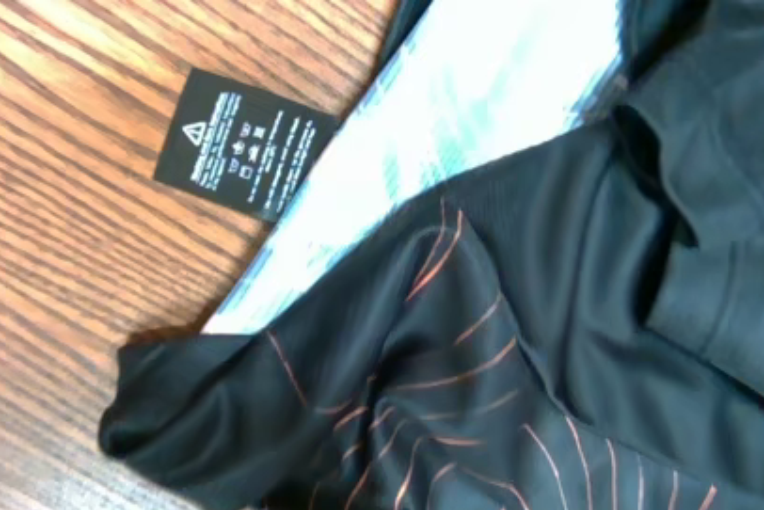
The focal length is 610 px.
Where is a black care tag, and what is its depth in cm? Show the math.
Location: (247, 140)
Opposite edges: (171, 121), (307, 171)
Span in the image = sqrt((307 - 171)**2 + (171 - 121)**2) = 145 px
Physical span ~ 3.6 cm
Distance = focal length * physical span / span in the image = 610 * 3.6 / 145 = 15.1 cm
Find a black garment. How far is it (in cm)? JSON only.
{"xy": [627, 349], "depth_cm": 17.6}
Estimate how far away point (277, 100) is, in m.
0.154
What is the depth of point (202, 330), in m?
0.160
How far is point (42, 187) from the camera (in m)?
0.151
